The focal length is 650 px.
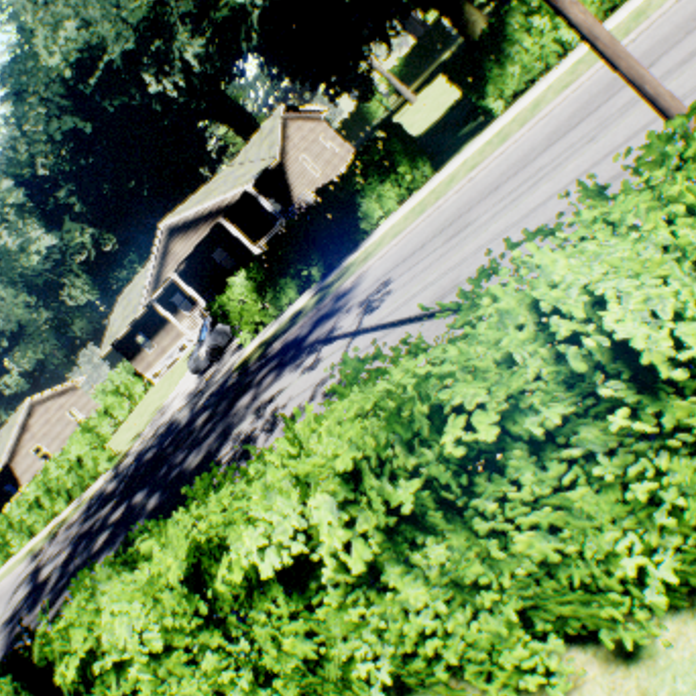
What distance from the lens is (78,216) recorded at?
185 feet

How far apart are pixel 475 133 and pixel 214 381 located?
42.0 ft

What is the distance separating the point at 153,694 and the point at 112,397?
1672 inches

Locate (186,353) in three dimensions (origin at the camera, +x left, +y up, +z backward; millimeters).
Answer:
(11752, -269, -45717)

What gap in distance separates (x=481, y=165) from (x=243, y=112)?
47.1 meters

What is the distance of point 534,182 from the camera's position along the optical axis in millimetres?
12272

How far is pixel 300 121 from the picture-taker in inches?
1661

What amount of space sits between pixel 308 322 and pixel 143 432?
15.9 metres

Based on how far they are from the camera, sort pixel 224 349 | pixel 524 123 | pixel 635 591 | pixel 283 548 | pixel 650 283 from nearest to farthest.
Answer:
1. pixel 650 283
2. pixel 635 591
3. pixel 283 548
4. pixel 524 123
5. pixel 224 349

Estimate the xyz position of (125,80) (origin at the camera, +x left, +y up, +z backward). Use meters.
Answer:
(16.83, 20.31, -45.44)

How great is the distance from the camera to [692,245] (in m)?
2.97

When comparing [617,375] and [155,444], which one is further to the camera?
[155,444]

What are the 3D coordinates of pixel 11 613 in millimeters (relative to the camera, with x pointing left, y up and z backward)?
(12103, -9459, -22654)

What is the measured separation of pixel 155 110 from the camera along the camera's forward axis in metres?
49.8

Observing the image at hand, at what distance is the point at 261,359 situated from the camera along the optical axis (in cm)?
2061

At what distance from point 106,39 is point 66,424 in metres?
31.6

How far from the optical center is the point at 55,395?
54.2 m

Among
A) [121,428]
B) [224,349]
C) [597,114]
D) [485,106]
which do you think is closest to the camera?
[597,114]

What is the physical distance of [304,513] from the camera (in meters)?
4.38

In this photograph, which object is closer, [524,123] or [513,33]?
[524,123]

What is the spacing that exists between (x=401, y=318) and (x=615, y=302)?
9.39 m

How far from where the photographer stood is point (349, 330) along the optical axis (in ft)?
48.6

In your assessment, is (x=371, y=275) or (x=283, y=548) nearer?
(x=283, y=548)
